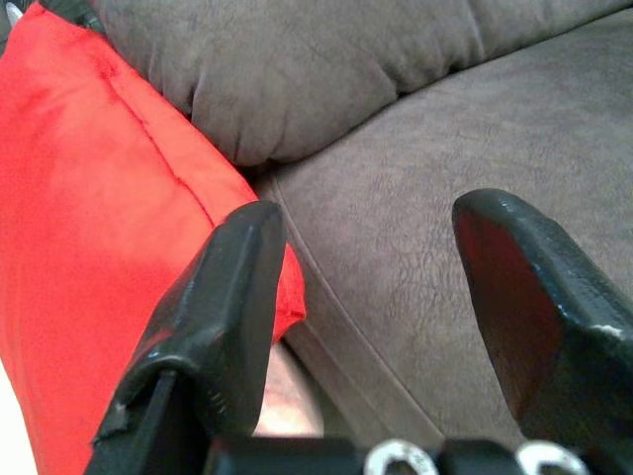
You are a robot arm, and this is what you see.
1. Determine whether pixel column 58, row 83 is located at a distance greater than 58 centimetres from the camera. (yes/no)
no
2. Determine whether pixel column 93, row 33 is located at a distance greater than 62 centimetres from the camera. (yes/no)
no
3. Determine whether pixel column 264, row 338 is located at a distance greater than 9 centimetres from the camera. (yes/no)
no
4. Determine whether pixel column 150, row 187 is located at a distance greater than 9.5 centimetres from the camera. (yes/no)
yes
